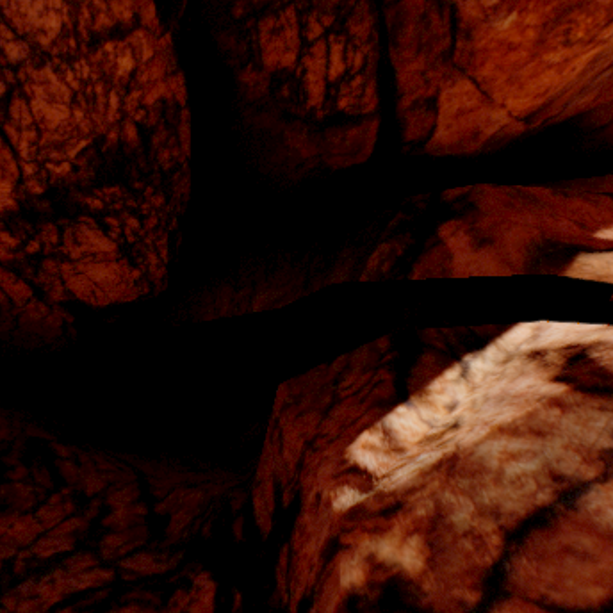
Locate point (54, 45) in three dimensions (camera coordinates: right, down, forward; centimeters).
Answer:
(-263, -272, 550)

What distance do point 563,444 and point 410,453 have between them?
3.40ft

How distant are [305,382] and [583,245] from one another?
11.3 feet

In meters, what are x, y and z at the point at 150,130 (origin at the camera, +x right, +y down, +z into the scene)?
(-1.82, -2.04, 6.31)

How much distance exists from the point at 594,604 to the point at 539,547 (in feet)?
1.34

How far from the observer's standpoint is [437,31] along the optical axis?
6632 millimetres

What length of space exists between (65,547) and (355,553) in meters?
3.37

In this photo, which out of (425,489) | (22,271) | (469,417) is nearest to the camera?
(425,489)

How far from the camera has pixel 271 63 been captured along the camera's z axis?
645 centimetres

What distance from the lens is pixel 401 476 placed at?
4244mm

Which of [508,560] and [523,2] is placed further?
[523,2]

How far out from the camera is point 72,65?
18.4 ft

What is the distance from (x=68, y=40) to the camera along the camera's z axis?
547 centimetres

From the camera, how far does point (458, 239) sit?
6976mm

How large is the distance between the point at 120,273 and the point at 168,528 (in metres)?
3.43

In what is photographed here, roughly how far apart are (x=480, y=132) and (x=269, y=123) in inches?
105

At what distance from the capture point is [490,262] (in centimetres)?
670

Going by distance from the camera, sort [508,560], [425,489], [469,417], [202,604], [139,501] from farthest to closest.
[139,501], [202,604], [469,417], [425,489], [508,560]

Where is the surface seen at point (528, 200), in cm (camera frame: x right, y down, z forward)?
(251, -125, 690)

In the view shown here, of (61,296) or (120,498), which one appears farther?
(61,296)

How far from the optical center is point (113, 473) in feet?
21.8

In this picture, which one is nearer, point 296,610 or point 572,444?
point 572,444

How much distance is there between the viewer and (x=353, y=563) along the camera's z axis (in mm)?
4027
